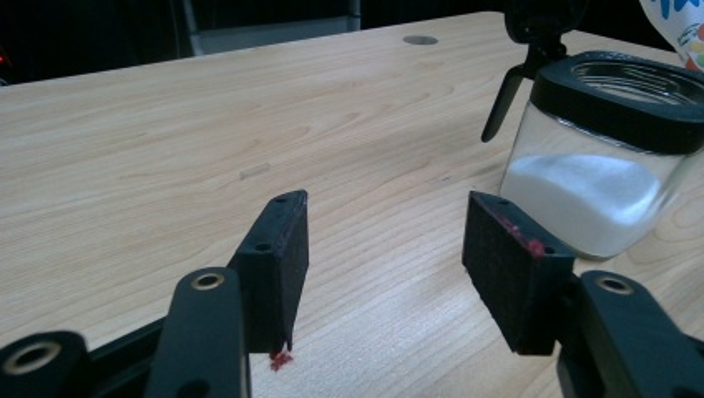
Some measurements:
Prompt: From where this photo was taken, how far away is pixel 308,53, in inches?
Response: 17.7 inches

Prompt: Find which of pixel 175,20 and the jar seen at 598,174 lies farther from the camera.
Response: pixel 175,20

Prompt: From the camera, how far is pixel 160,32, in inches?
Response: 57.6 inches

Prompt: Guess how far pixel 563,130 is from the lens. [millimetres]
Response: 170 millimetres

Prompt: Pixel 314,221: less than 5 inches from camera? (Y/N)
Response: N

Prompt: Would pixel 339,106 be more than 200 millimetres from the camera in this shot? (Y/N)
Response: Y

